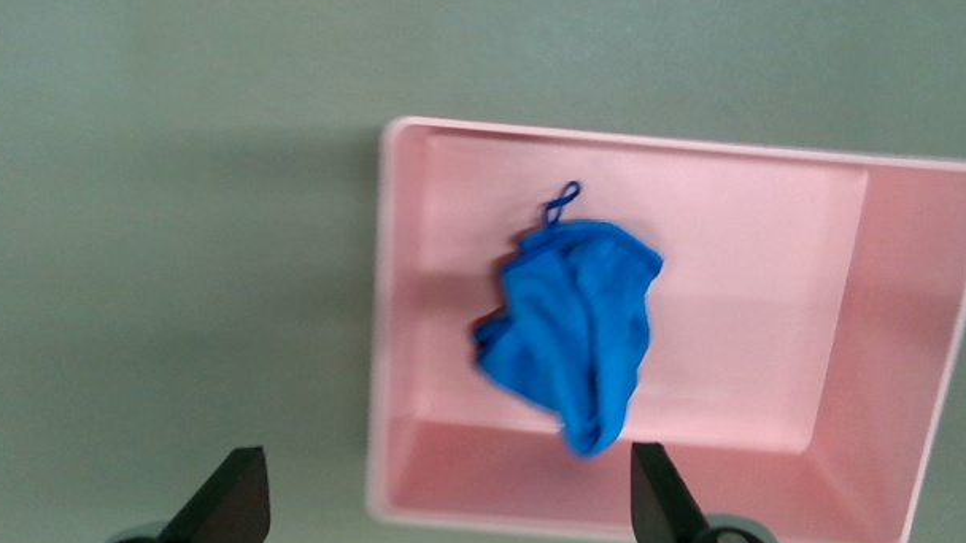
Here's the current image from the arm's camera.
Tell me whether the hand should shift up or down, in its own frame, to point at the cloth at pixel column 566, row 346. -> Down
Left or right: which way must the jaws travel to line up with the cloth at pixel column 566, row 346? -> Right
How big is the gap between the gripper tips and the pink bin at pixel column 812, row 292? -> Approx. 0.350 m
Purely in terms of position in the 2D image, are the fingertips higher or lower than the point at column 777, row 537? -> Higher
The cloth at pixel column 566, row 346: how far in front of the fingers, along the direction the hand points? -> Approx. 0.227 m
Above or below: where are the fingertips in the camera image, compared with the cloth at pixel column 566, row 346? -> Below
